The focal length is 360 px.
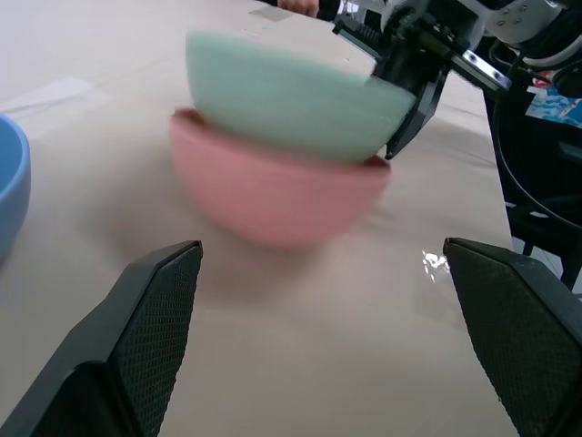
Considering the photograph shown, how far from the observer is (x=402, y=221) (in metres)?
0.282

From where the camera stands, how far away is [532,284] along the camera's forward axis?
0.224 ft

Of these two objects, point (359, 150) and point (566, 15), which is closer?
point (359, 150)

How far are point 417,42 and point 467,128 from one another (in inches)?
10.83

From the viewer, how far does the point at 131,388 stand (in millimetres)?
60

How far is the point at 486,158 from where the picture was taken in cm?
40.5

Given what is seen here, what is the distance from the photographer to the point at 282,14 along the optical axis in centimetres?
76.2

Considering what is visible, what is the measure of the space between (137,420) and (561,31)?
41.0 centimetres

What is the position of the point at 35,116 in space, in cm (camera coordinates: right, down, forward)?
(-21.3, -8.7, 29.6)

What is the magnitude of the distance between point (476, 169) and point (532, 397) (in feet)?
1.186

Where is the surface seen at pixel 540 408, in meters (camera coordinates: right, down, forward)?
(0.045, 0.034, 0.063)

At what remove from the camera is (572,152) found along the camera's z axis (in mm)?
797

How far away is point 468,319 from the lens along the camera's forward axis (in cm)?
9.0

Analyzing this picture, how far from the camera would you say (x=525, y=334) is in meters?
0.068

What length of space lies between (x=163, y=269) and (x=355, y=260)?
0.179 meters

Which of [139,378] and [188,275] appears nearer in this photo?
[139,378]

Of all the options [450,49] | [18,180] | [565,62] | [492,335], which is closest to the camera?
[492,335]
